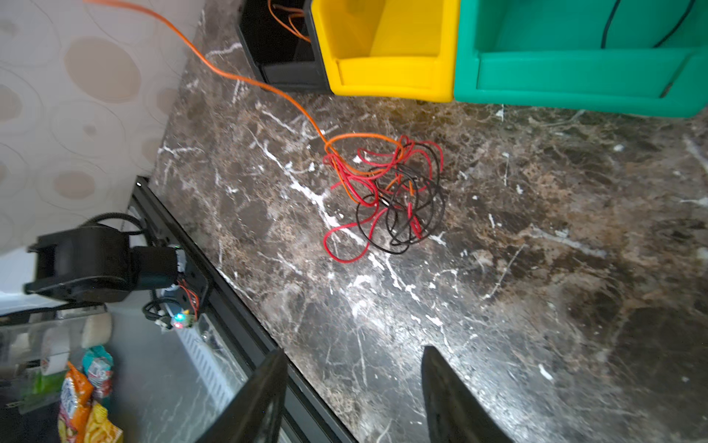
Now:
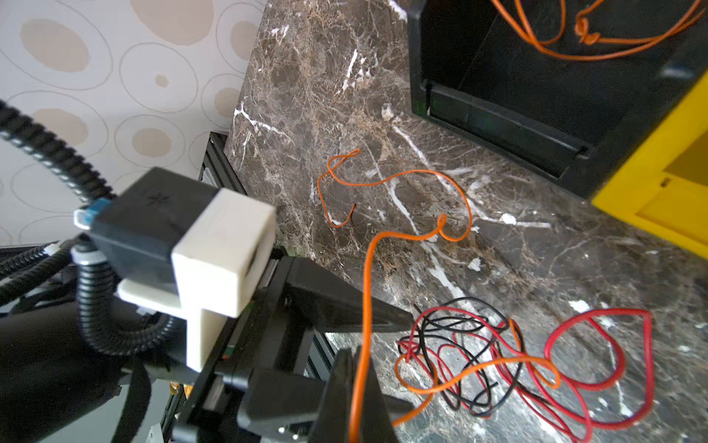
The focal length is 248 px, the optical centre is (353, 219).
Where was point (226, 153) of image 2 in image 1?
[150, 186]
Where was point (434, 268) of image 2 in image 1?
[293, 183]
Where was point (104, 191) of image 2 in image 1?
moved
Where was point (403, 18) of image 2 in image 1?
hidden
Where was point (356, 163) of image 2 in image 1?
[243, 143]
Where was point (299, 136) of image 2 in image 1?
[207, 144]
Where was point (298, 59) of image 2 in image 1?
[204, 96]
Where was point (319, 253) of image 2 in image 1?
[224, 221]
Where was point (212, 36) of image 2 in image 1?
[139, 97]
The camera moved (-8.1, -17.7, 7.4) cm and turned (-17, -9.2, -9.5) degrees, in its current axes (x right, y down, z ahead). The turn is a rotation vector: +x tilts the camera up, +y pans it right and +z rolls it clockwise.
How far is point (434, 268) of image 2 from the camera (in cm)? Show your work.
In image 1: (293, 183)
Lens distortion: small
Without the rotation = (293, 183) rotated by (17, 9.2, 9.5) degrees = (344, 97)
Disparity in y = 97 - 268 = -171 px
Pixels from centre = 97 - 219 = -122 px
Depth = (focal length * move down - pixels from centre * move ahead) / disparity = (248 * (-17.7) - (-122) * 7.4) / (-171) = (-4389.6 - (-902.8)) / (-171) = -3486.8 / (-171) = 20.4 cm
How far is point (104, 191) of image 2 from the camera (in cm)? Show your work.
In image 1: it moved, so can't triangulate
Estimated depth ≈ 8.7 cm
